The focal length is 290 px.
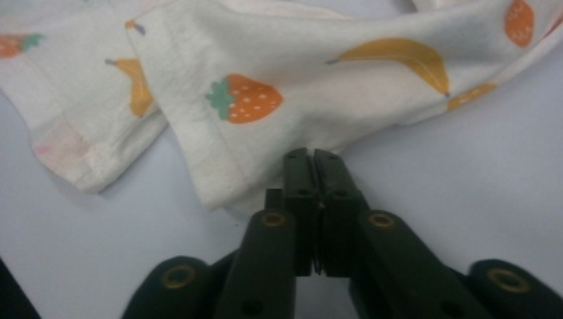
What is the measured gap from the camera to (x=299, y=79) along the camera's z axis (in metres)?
0.093

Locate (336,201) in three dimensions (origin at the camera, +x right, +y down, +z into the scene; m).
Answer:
(0.014, 0.010, 0.071)

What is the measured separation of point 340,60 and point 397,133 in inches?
1.80

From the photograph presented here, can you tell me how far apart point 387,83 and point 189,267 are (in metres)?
0.080

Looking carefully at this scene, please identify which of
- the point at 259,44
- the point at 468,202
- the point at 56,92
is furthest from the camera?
the point at 56,92

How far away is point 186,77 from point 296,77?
3.6 centimetres

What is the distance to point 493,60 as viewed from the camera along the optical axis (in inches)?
3.91

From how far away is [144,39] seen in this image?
0.310ft

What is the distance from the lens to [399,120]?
10.3 cm

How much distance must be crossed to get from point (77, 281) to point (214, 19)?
0.106 metres

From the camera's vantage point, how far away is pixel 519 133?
0.383 feet

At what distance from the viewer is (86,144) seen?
112 mm

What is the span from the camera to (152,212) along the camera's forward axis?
0.374 ft

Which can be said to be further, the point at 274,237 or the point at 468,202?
the point at 468,202

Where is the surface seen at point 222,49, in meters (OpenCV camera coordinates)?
(-0.019, -0.035, 0.092)

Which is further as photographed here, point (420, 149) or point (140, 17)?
point (420, 149)

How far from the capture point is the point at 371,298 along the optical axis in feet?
0.208

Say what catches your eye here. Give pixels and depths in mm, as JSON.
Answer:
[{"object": "garment", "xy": [299, 80], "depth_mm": 93}]
